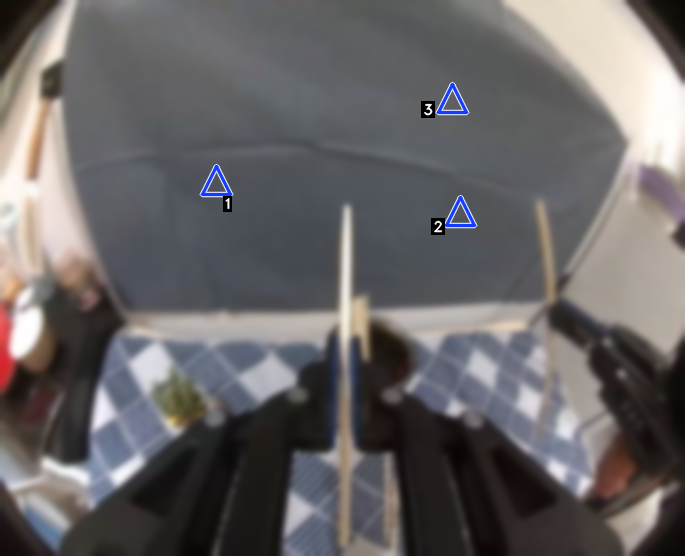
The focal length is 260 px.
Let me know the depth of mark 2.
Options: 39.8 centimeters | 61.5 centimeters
39.8 centimeters
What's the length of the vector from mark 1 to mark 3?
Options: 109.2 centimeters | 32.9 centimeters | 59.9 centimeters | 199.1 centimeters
32.9 centimeters
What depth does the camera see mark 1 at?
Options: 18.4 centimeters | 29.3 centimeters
29.3 centimeters
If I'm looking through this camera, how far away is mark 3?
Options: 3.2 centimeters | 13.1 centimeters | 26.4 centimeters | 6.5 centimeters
26.4 centimeters
